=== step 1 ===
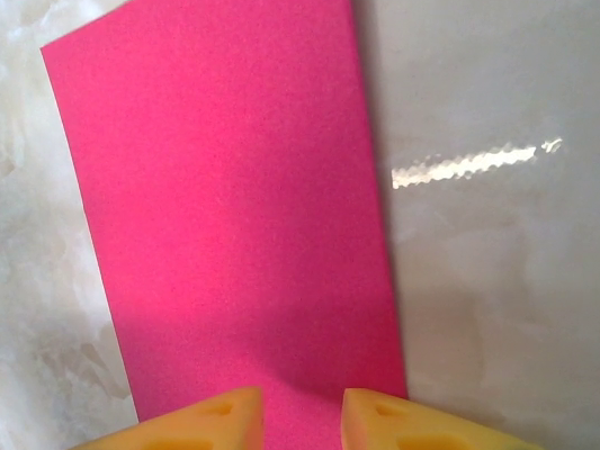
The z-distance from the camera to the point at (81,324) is 0.147 metres.
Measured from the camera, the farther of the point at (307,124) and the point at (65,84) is the point at (65,84).
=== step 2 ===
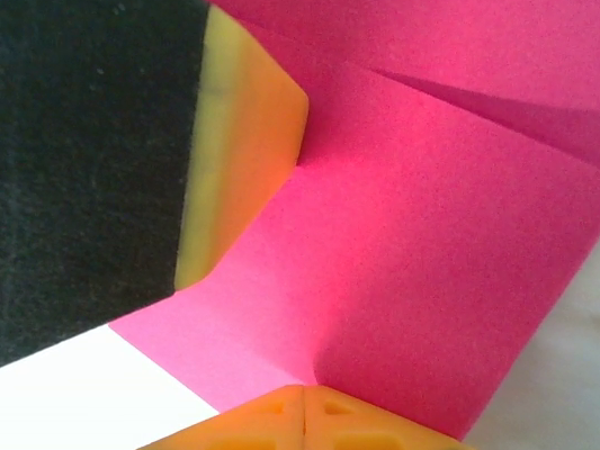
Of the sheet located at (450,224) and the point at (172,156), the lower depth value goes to the point at (172,156).
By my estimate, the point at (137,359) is 0.131 metres from the camera.
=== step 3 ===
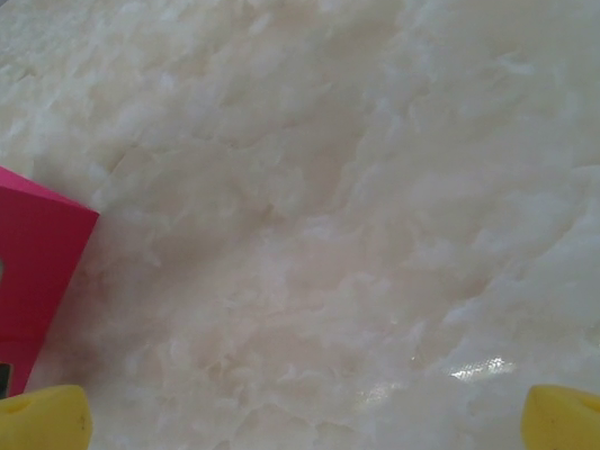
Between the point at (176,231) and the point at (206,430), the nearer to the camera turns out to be the point at (206,430).
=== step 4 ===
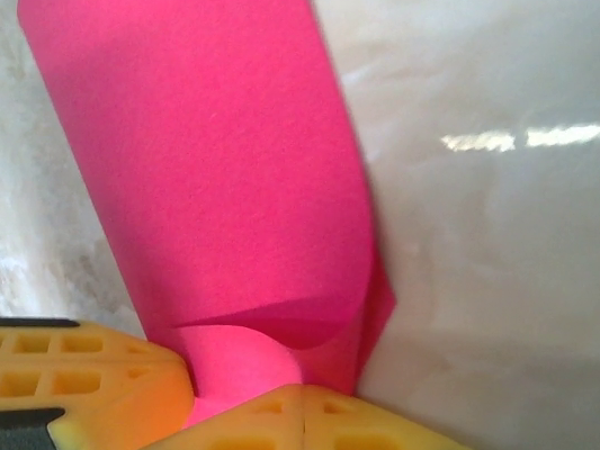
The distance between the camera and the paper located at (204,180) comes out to 0.095 metres.
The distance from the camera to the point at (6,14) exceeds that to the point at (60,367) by 0.042 metres.
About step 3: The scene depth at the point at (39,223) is 0.274 metres.
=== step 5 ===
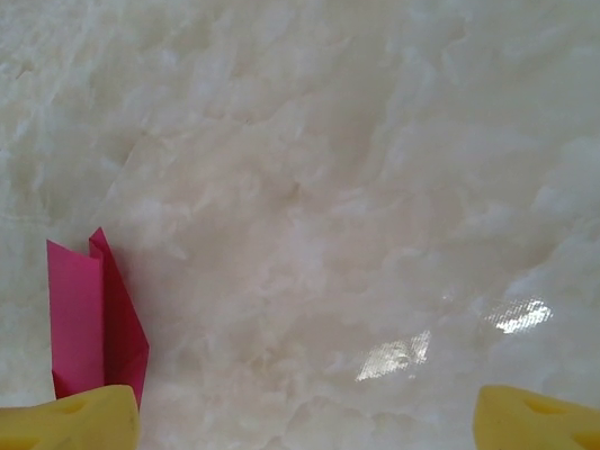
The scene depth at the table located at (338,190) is 0.216 metres.
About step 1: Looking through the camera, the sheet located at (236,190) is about 0.093 metres away.
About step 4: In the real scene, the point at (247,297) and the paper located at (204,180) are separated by 0.026 metres, point to point.
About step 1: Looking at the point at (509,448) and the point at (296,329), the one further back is the point at (296,329).
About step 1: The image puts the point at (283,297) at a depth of 0.093 metres.
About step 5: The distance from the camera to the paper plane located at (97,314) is 0.252 metres.
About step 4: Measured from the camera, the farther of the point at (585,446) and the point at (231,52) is the point at (231,52).
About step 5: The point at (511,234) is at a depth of 0.175 metres.
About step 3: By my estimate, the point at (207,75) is 0.293 metres from the camera.
